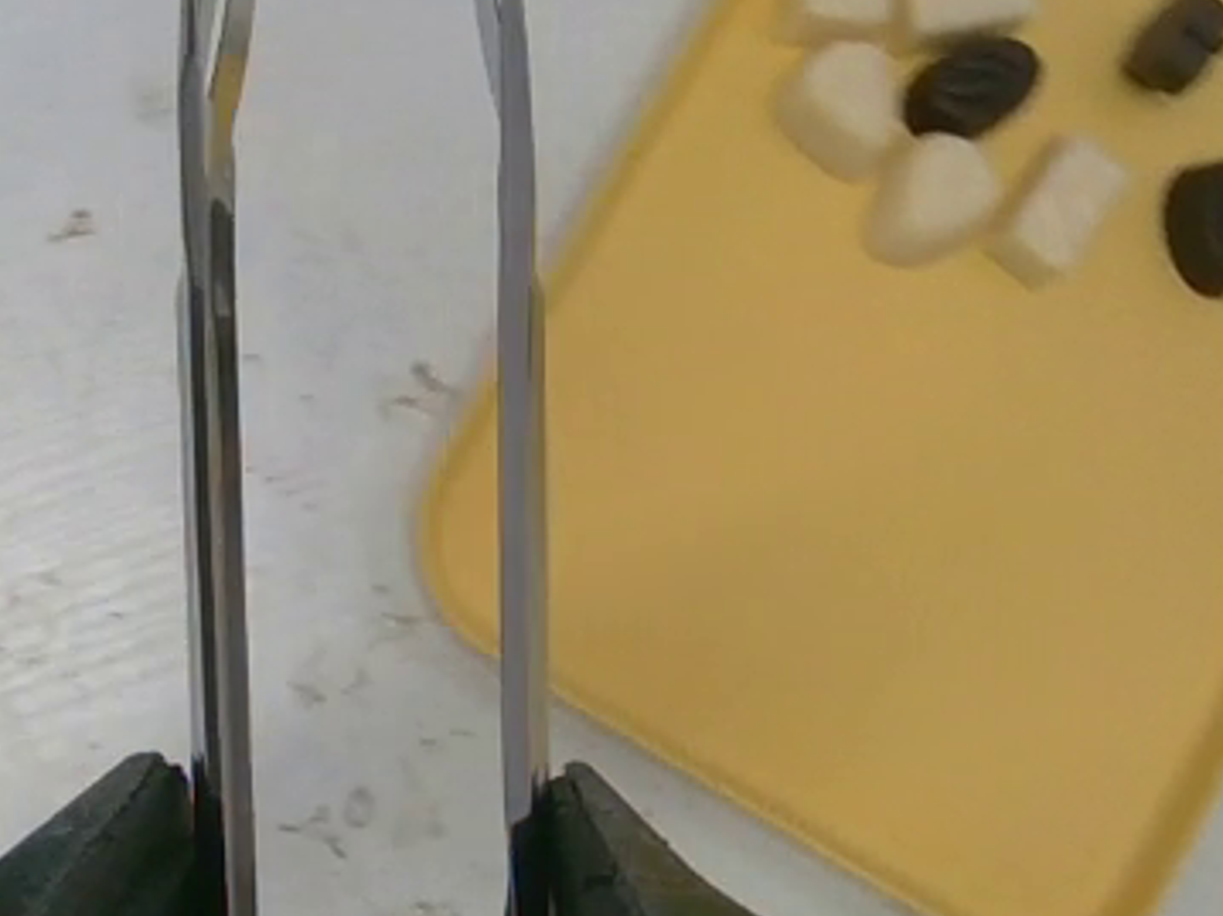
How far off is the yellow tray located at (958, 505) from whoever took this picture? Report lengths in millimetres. about 388 mm
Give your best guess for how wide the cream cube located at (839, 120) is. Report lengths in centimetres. about 3.2 cm
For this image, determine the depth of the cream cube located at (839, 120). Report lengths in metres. about 0.373 m
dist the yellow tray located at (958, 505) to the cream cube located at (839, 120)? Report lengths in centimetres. about 10.4 cm
